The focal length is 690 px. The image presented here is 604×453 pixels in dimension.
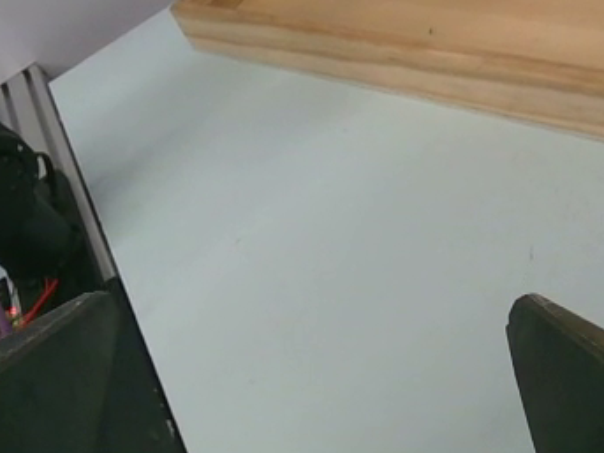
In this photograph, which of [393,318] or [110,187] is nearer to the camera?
[393,318]

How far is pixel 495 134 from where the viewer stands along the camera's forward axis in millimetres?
506

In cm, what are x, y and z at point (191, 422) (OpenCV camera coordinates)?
(-7.3, 12.9, 45.7)

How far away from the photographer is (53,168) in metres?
0.665

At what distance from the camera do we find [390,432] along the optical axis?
1.333 ft

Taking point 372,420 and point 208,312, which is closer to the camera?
point 372,420

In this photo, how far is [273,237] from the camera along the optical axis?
525 mm

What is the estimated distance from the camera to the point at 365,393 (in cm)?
42.6

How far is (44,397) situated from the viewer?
0.111 m

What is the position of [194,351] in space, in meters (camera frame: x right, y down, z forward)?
(-0.076, 0.088, 0.489)

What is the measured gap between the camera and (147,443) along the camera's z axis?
456mm

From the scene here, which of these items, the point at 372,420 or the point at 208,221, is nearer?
the point at 372,420

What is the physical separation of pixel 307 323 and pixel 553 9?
32.4cm

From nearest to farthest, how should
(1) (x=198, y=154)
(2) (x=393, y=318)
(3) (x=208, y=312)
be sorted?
(2) (x=393, y=318) < (3) (x=208, y=312) < (1) (x=198, y=154)

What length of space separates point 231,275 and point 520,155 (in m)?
0.228

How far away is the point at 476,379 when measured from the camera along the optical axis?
1.335 feet

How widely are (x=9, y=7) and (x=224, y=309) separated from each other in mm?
464

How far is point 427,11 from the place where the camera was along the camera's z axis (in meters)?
0.606

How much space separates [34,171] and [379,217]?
0.259m

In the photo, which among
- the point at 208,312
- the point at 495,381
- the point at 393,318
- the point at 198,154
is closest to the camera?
the point at 495,381

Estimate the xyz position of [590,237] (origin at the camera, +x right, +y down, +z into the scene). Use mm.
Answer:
(184, 7, 433)

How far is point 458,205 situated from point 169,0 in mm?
497

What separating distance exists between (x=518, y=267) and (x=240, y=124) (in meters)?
0.285
